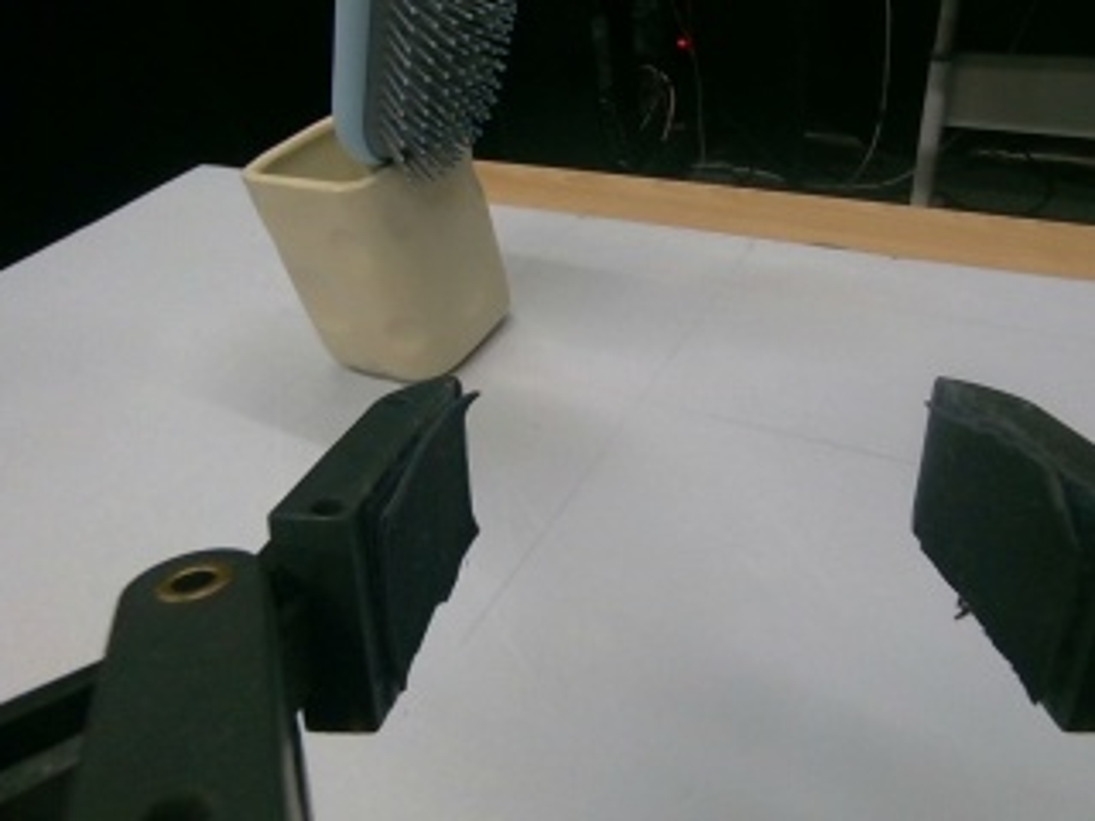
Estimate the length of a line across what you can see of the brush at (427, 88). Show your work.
Physical size ≈ 6.2 cm
Endpoints: (333, 88), (494, 88)
Size in pixels = 494 − 333 = 161 px
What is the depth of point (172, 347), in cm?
42.7
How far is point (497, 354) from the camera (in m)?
0.38
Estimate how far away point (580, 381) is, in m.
0.36
